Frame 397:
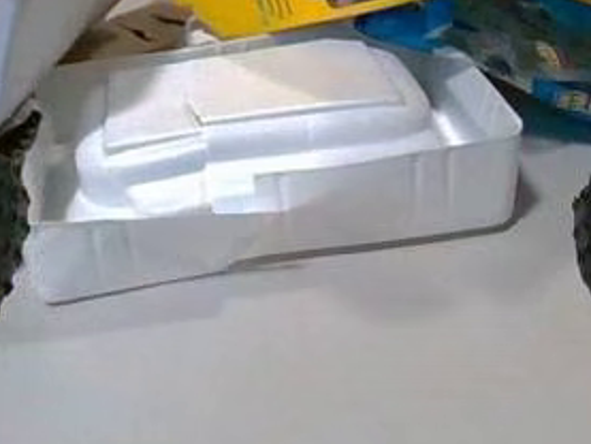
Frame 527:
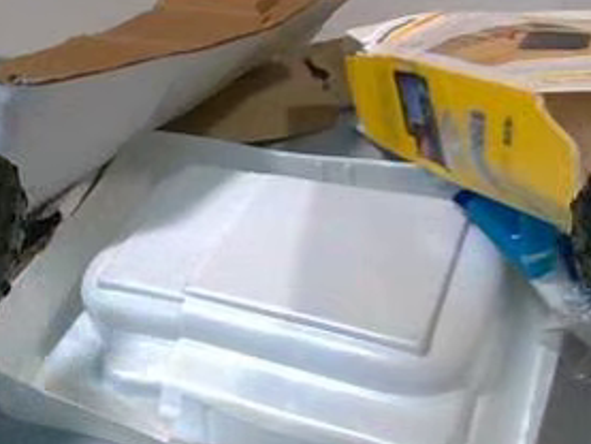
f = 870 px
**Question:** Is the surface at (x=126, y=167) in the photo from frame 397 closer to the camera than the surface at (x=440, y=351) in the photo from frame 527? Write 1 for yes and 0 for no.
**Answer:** 0

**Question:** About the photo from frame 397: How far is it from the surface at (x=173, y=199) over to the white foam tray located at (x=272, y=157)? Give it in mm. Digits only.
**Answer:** 31

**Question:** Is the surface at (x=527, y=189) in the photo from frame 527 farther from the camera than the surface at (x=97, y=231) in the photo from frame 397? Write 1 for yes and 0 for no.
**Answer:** 0

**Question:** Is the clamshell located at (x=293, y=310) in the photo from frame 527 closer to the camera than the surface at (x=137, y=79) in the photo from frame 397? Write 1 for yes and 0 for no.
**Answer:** 1

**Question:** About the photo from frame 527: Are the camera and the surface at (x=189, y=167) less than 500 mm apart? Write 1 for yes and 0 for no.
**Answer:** 1

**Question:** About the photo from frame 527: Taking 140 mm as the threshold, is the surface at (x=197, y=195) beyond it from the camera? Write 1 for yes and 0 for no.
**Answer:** 1

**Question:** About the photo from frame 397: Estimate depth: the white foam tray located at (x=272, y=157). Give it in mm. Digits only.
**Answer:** 250

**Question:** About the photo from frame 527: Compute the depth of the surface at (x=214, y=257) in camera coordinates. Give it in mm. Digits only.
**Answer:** 234

